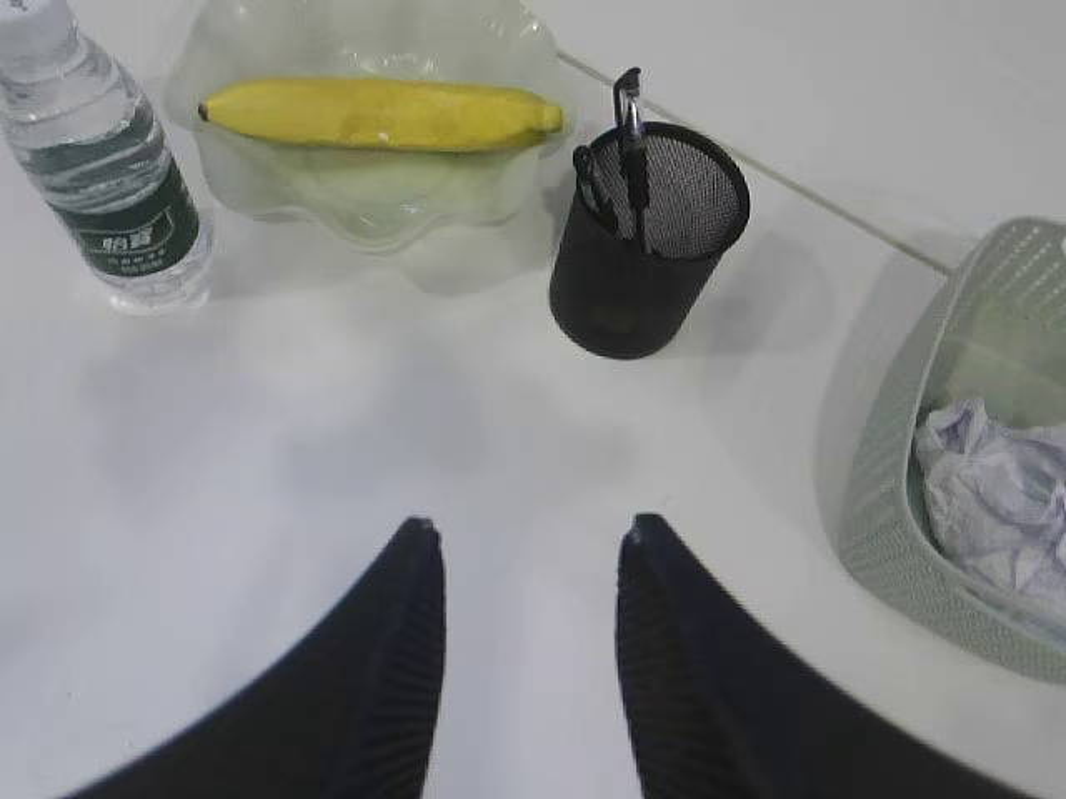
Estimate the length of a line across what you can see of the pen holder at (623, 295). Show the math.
Actual size ≈ 12.4 cm
Edges: (610, 357), (686, 129)
Apparent size = √((686 - 610)² + (357 - 129)²) = 240 px
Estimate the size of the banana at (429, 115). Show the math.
Actual size ≈ 19.5 cm
Edges: (200, 105), (561, 121)
Apparent size = √((561 - 200)² + (121 - 105)²) = 361 px
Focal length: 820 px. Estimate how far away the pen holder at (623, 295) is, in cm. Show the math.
Distance = focal length × actual size / apparent size = 820 × 12.4 / 240 = 42.4 cm
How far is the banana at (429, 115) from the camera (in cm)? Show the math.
Distance = focal length × actual size / apparent size = 820 × 19.5 / 361 = 44.3 cm
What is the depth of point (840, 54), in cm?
58.5
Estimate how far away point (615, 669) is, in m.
0.380
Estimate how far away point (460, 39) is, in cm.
51.5
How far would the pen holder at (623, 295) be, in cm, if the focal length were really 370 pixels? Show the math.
Distance = focal length × actual size / apparent size = 370 × 12.4 / 240 = 19.1 cm
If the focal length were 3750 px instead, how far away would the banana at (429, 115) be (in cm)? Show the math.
Distance = focal length × actual size / apparent size = 3750 × 19.5 / 361 = 202.6 cm
